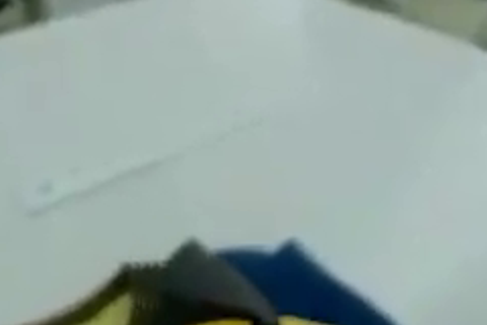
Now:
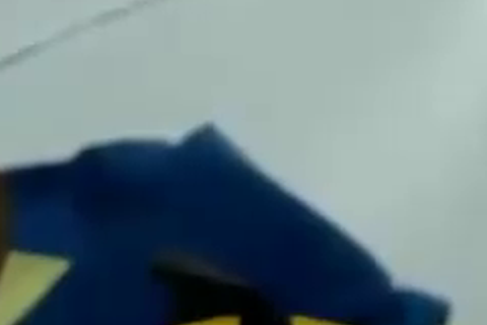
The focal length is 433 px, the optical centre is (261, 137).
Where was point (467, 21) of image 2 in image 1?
[482, 144]
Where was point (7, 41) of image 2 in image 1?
[120, 156]
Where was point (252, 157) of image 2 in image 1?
[320, 260]
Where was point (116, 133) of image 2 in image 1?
[225, 242]
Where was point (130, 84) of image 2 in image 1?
[230, 203]
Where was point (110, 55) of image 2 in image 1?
[210, 178]
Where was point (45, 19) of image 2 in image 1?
[150, 139]
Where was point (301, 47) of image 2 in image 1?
[353, 176]
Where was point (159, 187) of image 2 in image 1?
[262, 280]
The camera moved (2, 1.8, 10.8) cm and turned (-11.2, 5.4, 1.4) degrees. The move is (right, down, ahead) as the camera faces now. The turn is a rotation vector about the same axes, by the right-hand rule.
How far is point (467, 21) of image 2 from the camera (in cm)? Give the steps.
Match in image 1: (482, 144)
Lens distortion: too large to triangulate
Depth by eye: about 34.9 cm
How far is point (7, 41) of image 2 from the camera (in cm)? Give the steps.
Match in image 1: (120, 156)
Lens distortion: too large to triangulate
Depth by eye: about 29.6 cm
